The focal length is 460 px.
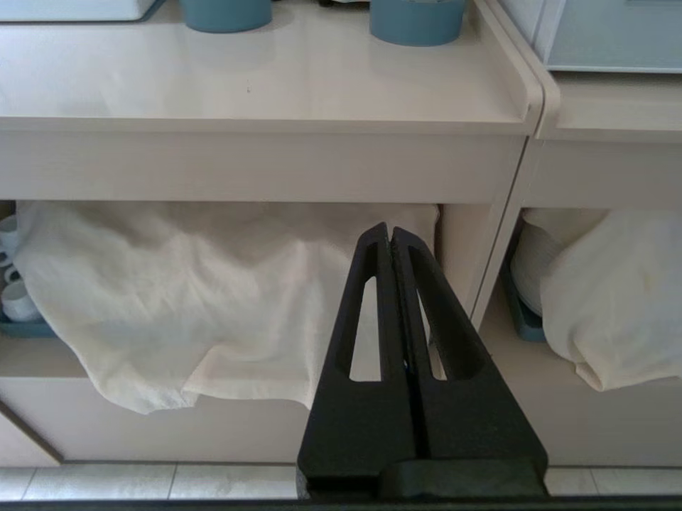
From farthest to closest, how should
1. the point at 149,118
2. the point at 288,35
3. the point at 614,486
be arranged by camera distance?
the point at 614,486, the point at 288,35, the point at 149,118

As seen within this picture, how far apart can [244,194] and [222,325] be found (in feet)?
1.155

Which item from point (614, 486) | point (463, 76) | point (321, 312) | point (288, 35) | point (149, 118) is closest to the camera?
point (149, 118)

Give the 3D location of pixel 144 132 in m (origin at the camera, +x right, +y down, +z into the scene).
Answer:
(-0.189, -0.120, 0.454)

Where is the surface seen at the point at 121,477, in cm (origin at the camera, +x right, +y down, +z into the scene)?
(-49.4, 50.3, 105.3)

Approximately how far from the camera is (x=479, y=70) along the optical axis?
512 mm

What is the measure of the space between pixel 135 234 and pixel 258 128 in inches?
16.68

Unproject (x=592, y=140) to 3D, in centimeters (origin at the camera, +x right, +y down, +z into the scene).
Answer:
(24.5, -11.2, 44.3)

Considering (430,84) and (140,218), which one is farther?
(140,218)

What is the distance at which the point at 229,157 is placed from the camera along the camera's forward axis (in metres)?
0.473

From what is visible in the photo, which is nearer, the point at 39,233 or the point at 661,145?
the point at 661,145

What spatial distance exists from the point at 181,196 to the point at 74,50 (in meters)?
0.234

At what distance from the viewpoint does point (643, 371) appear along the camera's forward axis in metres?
0.773

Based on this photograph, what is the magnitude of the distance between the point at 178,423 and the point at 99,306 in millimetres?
292

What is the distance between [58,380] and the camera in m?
0.814

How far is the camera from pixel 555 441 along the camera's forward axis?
949mm

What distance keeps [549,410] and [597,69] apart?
622 mm

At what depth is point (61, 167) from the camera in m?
0.487

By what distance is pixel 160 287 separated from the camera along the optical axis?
76.1cm

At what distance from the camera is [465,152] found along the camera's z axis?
1.523 feet

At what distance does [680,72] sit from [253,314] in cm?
64.9

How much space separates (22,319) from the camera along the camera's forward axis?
2.755 ft
